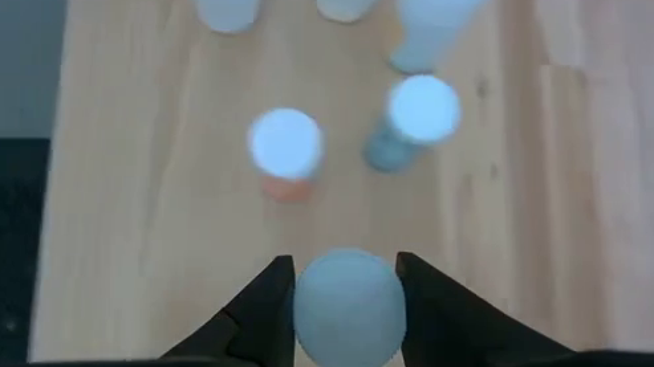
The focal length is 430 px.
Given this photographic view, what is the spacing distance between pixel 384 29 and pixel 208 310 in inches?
6.69

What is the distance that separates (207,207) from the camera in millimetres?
208

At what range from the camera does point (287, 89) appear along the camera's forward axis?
0.226 metres

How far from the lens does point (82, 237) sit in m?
0.197

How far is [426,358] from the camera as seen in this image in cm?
7.7

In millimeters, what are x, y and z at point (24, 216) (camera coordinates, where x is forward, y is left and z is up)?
(691, 514, -56)

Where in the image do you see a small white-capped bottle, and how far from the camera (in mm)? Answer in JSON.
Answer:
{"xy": [350, 310], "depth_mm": 89}

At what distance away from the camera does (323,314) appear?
0.089 metres

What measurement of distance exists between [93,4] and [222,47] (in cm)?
7.2

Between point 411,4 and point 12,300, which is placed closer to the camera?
point 411,4

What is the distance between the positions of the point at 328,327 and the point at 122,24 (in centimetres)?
20.6

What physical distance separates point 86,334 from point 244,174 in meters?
0.105

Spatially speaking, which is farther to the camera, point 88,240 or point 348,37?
point 348,37

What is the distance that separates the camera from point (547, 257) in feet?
1.245

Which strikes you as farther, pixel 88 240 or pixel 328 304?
pixel 88 240

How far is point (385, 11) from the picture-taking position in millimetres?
241

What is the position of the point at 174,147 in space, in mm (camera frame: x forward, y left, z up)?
(212, 77, 18)

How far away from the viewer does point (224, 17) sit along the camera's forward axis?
0.215 meters
